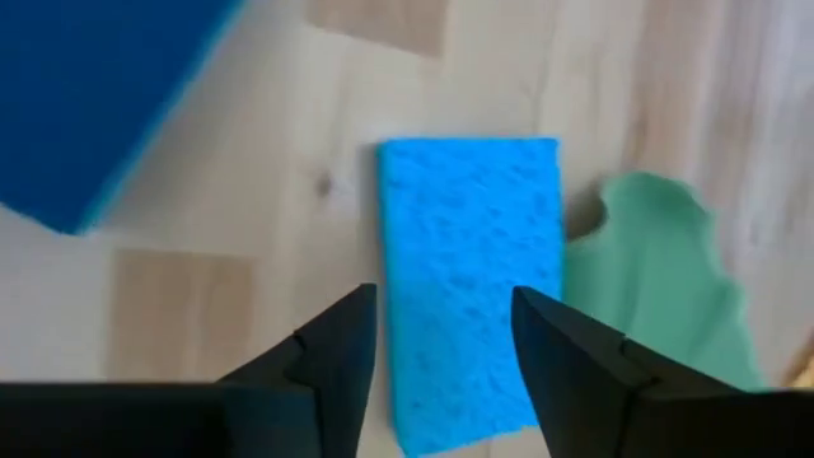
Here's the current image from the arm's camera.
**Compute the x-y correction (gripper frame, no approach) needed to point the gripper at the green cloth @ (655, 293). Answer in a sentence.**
The gripper should go 0.099 m to the right and 0.034 m down.

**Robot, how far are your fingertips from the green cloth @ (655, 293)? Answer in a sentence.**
From the fingertips, the distance to the green cloth @ (655, 293) comes to 0.123 m.

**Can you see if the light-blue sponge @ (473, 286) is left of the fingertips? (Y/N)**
N

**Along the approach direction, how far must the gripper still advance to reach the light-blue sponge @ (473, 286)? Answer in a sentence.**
The fingertips would draw even with the light-blue sponge @ (473, 286) after a forward move of 0.024 m.

